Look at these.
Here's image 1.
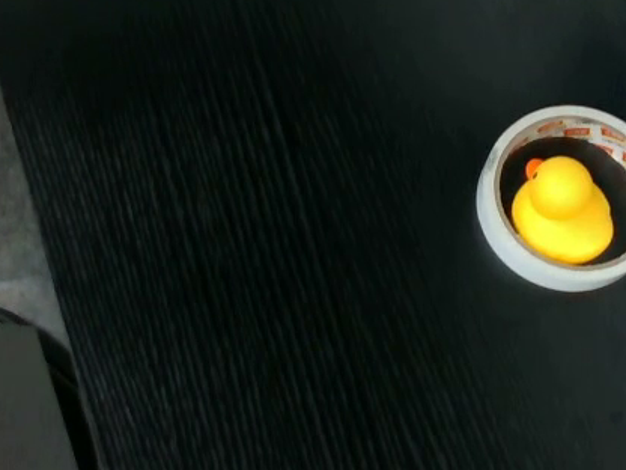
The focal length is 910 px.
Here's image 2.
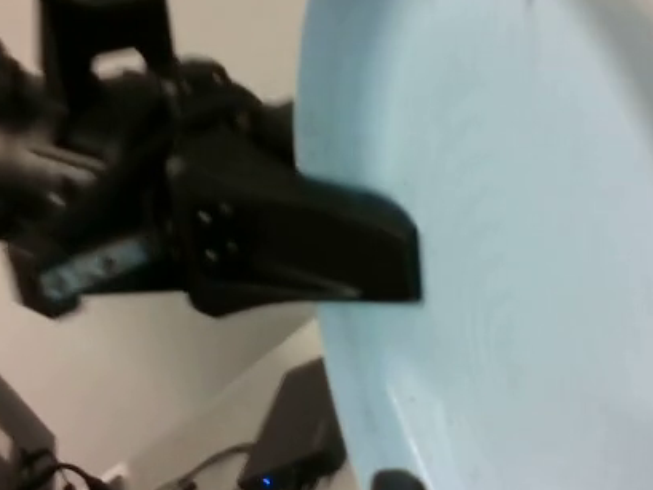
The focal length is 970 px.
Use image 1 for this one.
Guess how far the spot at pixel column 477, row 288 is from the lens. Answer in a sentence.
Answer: I'd estimate 17.8 in.
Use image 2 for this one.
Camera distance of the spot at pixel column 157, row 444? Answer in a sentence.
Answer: That's 51.3 in.
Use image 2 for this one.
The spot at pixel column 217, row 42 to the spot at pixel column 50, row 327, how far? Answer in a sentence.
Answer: It's about 18.9 in.
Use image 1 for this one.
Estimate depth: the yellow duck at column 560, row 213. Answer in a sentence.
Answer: I'd say 16.9 in.
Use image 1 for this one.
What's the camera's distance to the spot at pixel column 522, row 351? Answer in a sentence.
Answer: It's about 17.4 in away.
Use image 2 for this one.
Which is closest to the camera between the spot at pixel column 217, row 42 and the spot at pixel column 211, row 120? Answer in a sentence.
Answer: The spot at pixel column 211, row 120 is nearer.
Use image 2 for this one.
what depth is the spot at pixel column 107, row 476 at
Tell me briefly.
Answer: 51.7 in or so.
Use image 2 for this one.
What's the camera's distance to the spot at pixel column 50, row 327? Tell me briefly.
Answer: Approximately 55.5 in.
